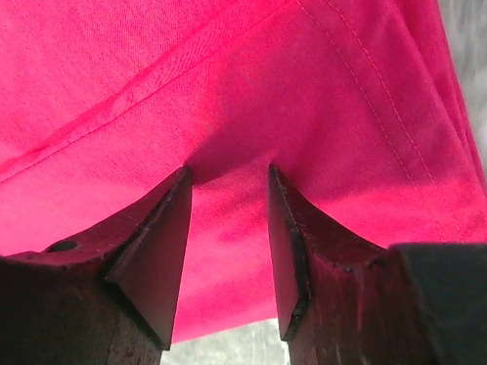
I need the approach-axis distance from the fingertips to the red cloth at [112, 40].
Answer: approximately 2.5 centimeters
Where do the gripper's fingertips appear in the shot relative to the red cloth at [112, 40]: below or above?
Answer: below
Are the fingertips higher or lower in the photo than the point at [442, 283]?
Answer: higher
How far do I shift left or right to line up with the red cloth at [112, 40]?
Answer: 3.9 centimeters left
